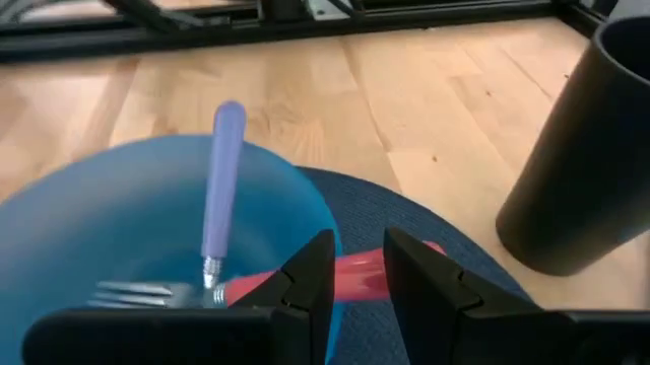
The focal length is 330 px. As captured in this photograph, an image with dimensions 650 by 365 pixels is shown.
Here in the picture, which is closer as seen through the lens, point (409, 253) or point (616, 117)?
point (409, 253)

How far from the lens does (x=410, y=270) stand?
80 millimetres

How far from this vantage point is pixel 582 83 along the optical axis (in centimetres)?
13.7

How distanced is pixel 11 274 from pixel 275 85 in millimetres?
254

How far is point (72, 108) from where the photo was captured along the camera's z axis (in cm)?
31.8

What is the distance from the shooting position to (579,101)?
0.140 metres

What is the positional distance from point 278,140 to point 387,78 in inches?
5.55

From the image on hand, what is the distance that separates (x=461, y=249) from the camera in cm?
21.1

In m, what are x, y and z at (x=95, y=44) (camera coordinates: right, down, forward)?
(-0.261, -0.160, 0.370)

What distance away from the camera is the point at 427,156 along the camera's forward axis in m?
0.270

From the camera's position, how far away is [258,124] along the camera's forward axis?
0.300 metres

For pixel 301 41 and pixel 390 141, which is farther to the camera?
pixel 301 41

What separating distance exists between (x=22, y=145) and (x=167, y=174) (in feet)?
0.676

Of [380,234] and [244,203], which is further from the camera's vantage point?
[380,234]

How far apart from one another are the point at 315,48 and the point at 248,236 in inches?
10.85

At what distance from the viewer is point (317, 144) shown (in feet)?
0.924

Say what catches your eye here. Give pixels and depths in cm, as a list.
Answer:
- red-handled utensil (358, 276): 11.3 cm
- lavender handle (220, 193): 17.0 cm
- black cup (583, 161): 14.6 cm

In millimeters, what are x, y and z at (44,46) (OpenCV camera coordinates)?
(-316, -155, 366)
